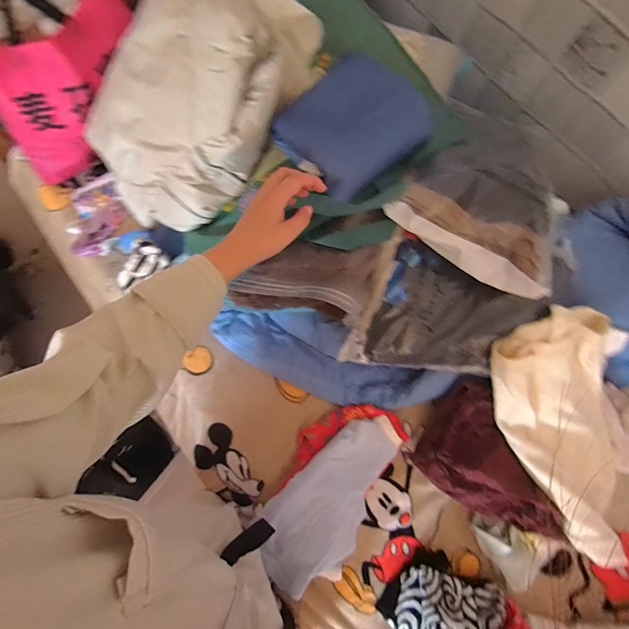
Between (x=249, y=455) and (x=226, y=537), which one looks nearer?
(x=226, y=537)

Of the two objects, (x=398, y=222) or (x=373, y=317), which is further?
(x=373, y=317)

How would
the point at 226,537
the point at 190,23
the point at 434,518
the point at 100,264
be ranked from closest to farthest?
the point at 190,23 → the point at 226,537 → the point at 434,518 → the point at 100,264

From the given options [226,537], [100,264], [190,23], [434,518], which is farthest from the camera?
[100,264]

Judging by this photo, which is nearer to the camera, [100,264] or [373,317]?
[373,317]

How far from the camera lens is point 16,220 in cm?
114.2

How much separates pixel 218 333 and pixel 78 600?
51.0cm

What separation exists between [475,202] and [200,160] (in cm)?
37.6

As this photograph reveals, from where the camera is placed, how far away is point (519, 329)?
539 mm

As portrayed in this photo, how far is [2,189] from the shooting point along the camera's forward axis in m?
1.032

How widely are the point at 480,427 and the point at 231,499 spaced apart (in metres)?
0.484

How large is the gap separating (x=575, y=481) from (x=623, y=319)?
11.18 inches

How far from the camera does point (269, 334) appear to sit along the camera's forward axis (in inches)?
27.30

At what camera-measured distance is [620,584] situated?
609 mm

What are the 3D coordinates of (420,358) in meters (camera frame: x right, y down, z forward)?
(0.176, 0.073, 0.577)

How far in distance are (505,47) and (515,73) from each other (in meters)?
0.055

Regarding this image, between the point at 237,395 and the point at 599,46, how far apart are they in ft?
2.909

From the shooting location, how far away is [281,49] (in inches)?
17.69

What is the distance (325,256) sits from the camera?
496 millimetres

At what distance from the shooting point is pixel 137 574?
8.97 inches

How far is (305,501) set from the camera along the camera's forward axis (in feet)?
2.004

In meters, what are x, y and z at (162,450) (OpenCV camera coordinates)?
(-0.474, 0.422, 1.086)

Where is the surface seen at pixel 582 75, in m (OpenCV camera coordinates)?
(0.506, -0.451, 0.658)
